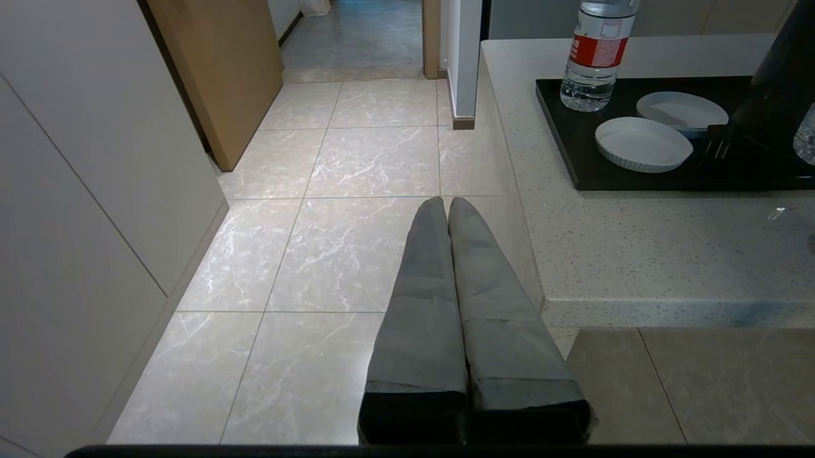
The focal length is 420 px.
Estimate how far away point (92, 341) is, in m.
1.048
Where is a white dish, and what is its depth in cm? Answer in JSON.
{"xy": [640, 144], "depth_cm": 48.8}
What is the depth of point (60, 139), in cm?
97.2
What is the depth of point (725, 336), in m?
1.230
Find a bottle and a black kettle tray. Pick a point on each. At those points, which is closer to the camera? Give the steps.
Bottle: at (593, 55), depth ≈ 50.9 cm
Black kettle tray: at (754, 170), depth ≈ 45.4 cm
Compare the depths: 45.4 < 50.9
Answer: black kettle tray
